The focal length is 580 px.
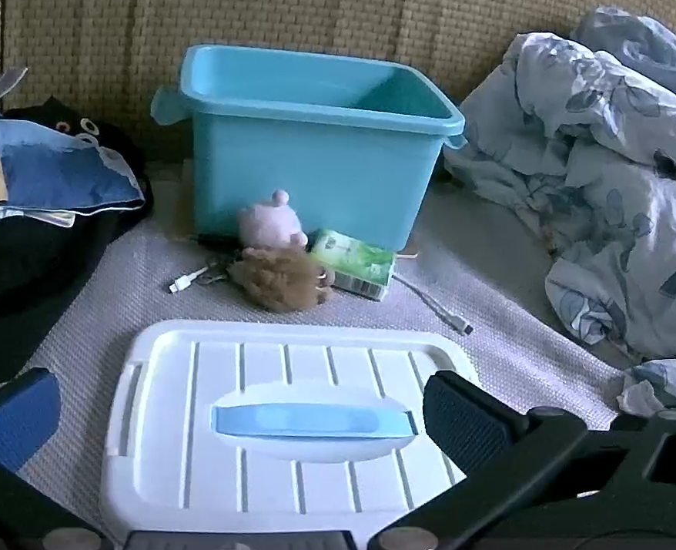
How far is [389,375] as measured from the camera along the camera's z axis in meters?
0.421

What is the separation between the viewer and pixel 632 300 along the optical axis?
0.515 meters

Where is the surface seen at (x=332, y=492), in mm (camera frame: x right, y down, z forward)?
(0, 128, 324)

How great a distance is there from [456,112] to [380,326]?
21.0 centimetres

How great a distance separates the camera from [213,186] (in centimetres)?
50.2

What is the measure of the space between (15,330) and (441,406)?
33.7 centimetres

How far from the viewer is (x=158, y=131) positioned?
67.6 cm

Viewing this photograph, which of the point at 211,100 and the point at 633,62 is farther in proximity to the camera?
the point at 633,62

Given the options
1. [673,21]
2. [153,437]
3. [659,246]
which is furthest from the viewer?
[673,21]

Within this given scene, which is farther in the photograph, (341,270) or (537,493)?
(341,270)

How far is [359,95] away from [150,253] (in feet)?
0.964

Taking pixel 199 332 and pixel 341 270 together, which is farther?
pixel 341 270

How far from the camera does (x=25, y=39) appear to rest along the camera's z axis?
0.580 m

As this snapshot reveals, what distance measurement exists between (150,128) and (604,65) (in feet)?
1.766

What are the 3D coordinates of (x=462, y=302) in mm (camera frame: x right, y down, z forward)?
(119, 27, 542)

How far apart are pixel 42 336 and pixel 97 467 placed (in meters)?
0.124

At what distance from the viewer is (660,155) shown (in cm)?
49.5

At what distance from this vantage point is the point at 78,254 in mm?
459

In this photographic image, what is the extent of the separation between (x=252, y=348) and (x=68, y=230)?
0.209 metres

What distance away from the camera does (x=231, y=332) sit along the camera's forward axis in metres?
0.422

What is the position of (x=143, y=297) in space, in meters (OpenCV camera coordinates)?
(-0.161, 0.020, 0.462)

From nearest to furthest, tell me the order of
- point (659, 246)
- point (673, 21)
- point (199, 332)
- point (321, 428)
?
point (321, 428), point (199, 332), point (659, 246), point (673, 21)

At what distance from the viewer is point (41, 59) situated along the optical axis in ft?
1.962
